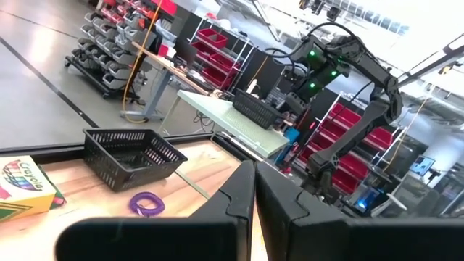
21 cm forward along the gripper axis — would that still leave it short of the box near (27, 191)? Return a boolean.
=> False
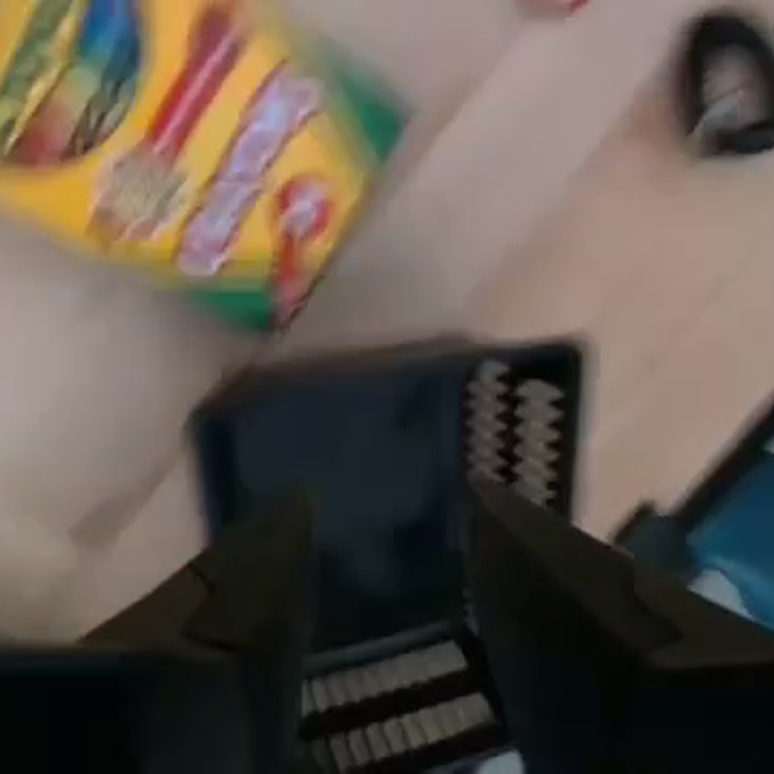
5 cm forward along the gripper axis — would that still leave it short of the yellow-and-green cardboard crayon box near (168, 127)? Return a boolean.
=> True
